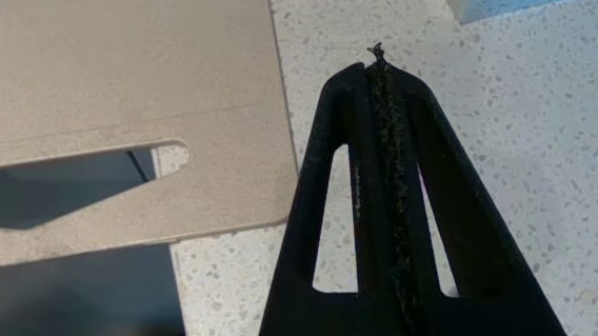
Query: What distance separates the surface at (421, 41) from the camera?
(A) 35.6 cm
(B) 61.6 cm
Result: (A) 35.6 cm
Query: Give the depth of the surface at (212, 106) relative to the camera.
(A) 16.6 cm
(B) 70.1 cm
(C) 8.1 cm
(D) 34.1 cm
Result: (D) 34.1 cm
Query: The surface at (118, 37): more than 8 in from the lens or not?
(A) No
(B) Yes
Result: (B) Yes
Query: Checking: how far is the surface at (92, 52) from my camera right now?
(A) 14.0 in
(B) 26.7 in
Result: (A) 14.0 in
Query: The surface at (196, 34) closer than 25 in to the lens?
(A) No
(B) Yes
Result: (B) Yes
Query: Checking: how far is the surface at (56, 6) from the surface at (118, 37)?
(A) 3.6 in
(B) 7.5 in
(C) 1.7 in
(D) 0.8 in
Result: (C) 1.7 in
